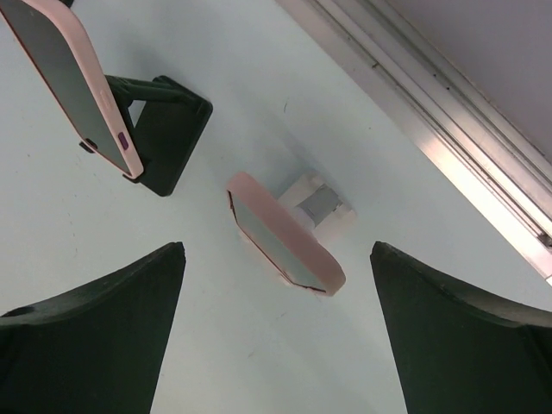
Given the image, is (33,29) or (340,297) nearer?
(33,29)

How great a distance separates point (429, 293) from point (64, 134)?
444 mm

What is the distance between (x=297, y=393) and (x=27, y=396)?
0.345 m

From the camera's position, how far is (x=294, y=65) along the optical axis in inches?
12.50

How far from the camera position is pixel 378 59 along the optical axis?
319 mm

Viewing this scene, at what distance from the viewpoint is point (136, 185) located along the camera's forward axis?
0.381 meters

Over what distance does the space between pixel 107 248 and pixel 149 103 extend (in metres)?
0.181

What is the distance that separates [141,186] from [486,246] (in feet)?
1.158

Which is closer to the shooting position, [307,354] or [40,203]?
[307,354]

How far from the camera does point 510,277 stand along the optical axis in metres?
0.290

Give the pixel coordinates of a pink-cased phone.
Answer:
(281, 237)

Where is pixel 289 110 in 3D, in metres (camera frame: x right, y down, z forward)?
(0.009, -0.095, 0.324)

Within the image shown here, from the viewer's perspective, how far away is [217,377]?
15.08 inches

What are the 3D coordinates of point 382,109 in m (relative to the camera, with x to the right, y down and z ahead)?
(0.093, -0.091, 0.304)

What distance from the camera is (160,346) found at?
0.120m

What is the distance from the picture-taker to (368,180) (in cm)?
31.2

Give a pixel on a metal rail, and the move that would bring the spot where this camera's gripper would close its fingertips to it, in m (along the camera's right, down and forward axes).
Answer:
(448, 146), offset (0.156, -0.075, 0.157)

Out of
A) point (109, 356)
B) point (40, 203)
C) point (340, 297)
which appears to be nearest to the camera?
point (109, 356)

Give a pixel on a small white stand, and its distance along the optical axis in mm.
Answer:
[324,207], 324 mm

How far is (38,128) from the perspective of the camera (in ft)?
1.343
